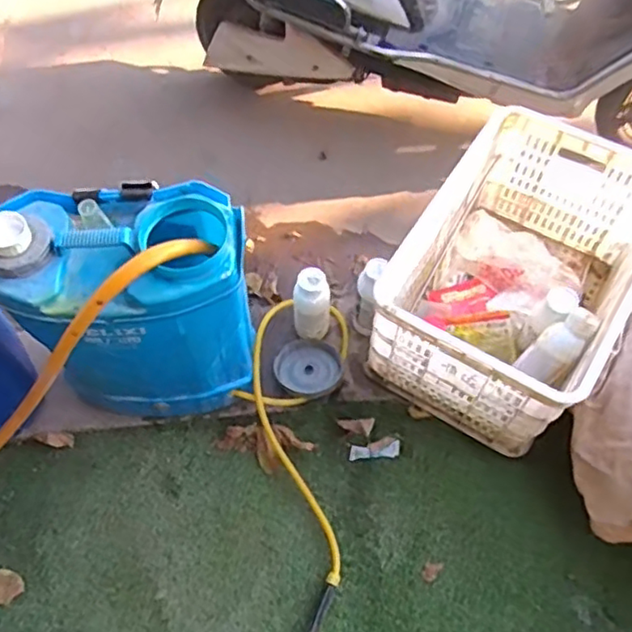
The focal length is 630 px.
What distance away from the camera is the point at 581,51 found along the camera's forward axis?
1.803 m

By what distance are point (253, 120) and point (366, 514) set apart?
1.551m

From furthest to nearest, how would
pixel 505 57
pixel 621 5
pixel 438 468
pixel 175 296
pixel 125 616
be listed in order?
pixel 505 57 > pixel 621 5 > pixel 438 468 > pixel 125 616 > pixel 175 296

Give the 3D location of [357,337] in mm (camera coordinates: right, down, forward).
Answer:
(84, 44, 1309)

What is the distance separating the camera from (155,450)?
1.231 m

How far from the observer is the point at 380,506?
1195 millimetres

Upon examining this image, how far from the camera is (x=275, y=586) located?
1.130m

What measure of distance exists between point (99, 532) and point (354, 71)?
1620mm

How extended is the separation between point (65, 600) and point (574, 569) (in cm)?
90.8

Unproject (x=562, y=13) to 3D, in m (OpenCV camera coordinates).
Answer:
(0.782, -0.968, 2.086)

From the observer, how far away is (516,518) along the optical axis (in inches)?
45.79

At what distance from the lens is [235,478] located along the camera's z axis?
120.6 cm

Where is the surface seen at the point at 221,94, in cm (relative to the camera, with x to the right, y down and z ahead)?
(-34.7, -80.9, 227.5)

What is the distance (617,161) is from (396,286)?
500mm

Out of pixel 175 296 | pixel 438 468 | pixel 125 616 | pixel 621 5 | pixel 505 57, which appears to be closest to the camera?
pixel 175 296

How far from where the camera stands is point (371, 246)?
2.015 m

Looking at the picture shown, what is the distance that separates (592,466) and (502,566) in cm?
24.0

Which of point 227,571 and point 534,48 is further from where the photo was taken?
point 534,48

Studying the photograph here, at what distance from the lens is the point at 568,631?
108.4 centimetres

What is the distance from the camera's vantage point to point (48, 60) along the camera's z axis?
252.6 centimetres

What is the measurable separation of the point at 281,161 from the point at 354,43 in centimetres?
52.4

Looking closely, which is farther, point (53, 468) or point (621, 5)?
point (621, 5)

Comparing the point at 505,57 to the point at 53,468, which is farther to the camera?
the point at 505,57
